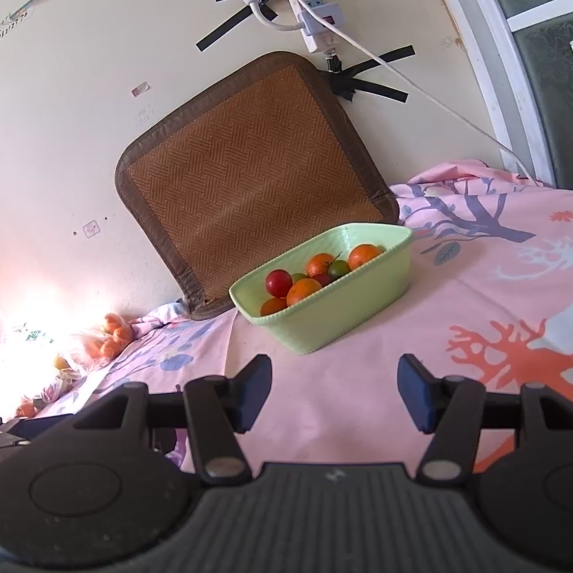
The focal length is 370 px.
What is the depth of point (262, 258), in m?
0.60
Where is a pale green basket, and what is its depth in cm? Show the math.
Location: (331, 312)
Endpoints: (257, 325), (410, 240)
Span in the image = √((410 − 257)² + (325 − 240)²) = 175 px
Physical span ≈ 14.8 cm
Depth = focal length × physical span / span in the image = 370 × 14.8 / 175 = 31.3 cm
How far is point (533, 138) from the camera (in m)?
0.51
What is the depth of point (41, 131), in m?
0.47
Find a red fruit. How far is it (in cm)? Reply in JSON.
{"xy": [280, 281], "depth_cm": 37.0}
